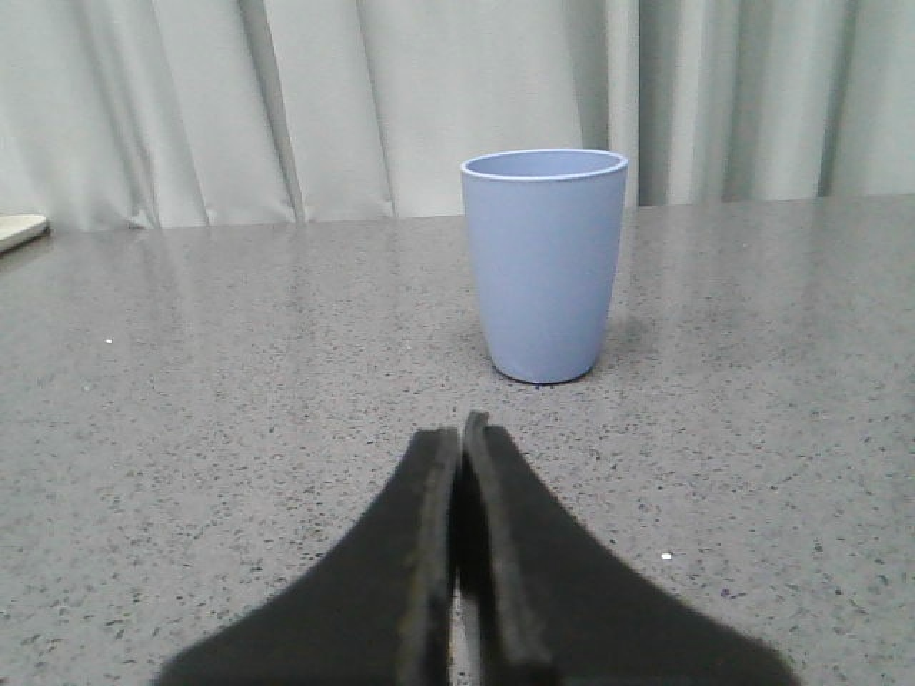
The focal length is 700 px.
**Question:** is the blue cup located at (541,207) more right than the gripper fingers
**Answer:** Yes.

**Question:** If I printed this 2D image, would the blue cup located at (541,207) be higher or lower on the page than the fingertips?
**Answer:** Higher.

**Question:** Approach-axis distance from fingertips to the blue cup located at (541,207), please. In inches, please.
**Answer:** Around 7.9in.

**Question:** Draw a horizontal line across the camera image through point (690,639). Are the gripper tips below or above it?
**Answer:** Above.

